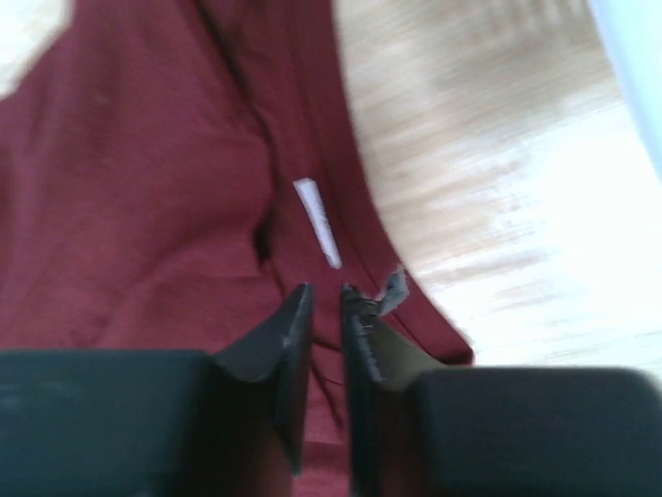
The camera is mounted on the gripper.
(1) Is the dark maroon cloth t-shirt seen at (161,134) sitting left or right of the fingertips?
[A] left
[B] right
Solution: A
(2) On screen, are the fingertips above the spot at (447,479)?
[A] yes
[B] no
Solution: A
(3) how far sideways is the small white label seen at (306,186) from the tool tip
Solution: Left by 0.8 cm
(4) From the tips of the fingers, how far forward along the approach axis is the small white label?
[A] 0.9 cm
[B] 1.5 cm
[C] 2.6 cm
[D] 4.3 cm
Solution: D
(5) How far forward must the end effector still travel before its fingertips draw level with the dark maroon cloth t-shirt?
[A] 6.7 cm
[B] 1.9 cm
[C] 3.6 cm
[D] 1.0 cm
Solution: A
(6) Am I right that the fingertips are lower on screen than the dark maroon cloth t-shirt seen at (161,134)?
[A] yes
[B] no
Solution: A
